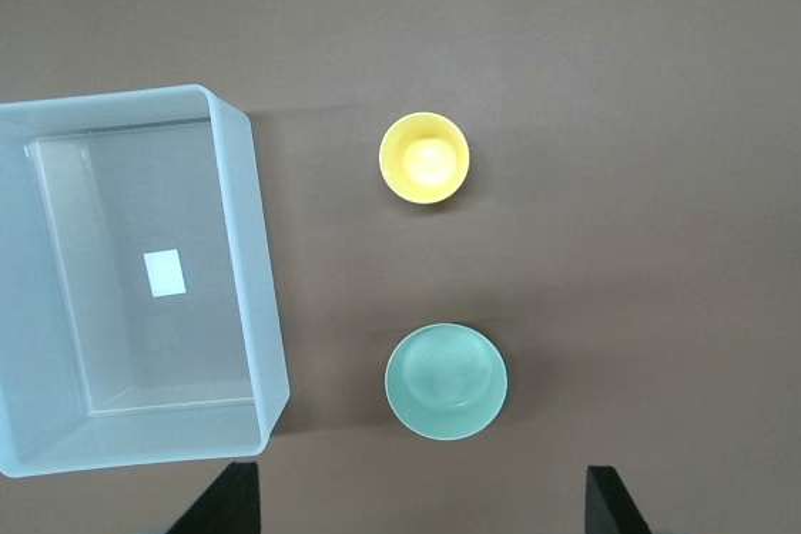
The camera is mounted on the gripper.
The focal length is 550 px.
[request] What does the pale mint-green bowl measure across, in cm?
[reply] The real width of the pale mint-green bowl is roughly 12.4 centimeters.
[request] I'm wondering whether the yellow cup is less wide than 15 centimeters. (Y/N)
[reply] Y
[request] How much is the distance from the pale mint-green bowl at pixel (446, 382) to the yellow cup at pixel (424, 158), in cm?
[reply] As the crow flies, the pale mint-green bowl to the yellow cup is 23.3 centimeters.
